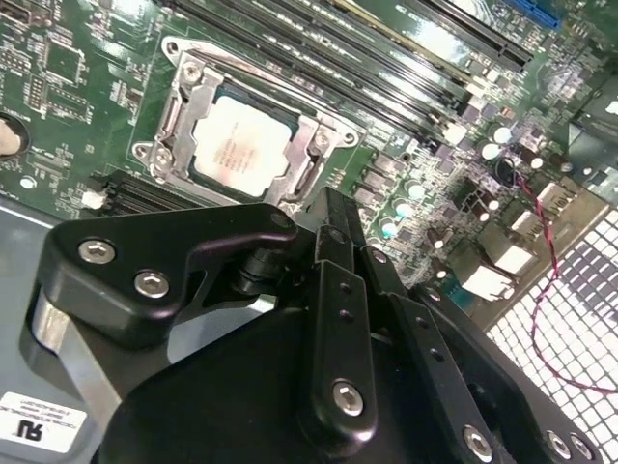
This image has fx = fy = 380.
Between the spot at pixel (541, 353) and the spot at pixel (195, 291), the one lying at greater depth is the spot at pixel (541, 353).
Relative to the camera, the spot at pixel (44, 298) sits at a depth of 7 centimetres.
The z-distance from the camera to the spot at pixel (243, 146) is 19 centimetres.
